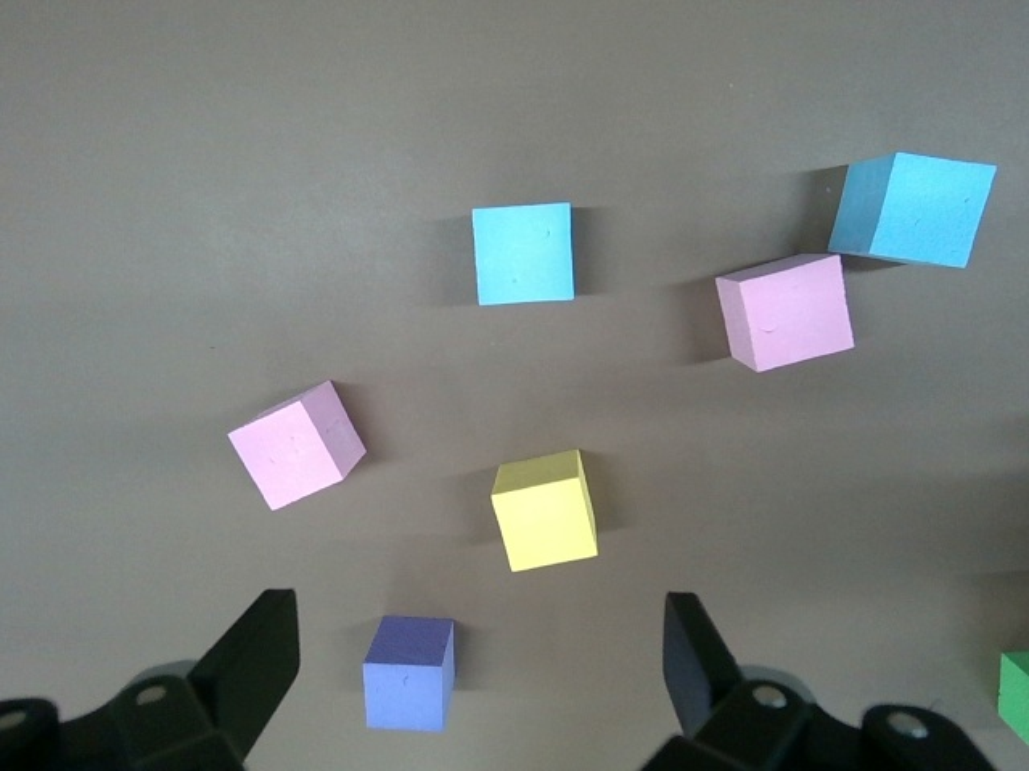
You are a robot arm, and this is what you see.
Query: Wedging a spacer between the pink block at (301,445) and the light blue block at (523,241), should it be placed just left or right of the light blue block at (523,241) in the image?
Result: Left.
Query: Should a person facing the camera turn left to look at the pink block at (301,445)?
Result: No.
